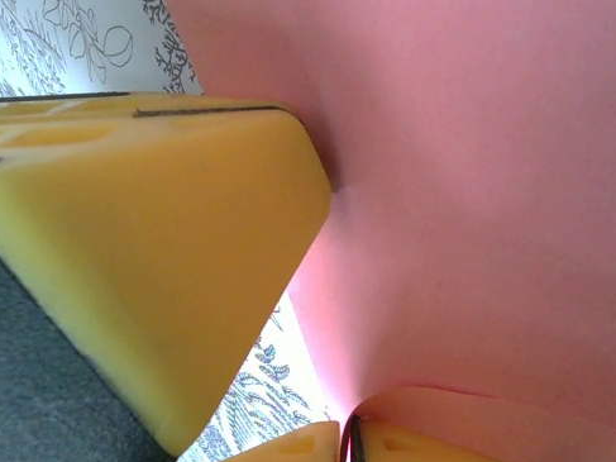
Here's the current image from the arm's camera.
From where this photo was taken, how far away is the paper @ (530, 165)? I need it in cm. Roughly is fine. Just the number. 5
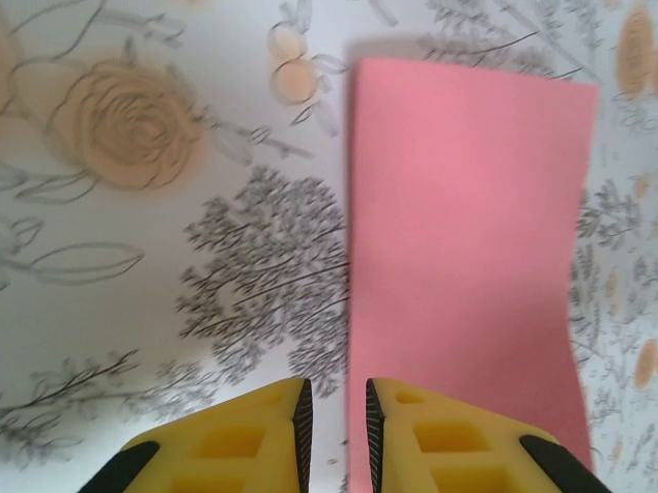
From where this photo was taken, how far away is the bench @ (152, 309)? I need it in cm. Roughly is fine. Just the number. 10
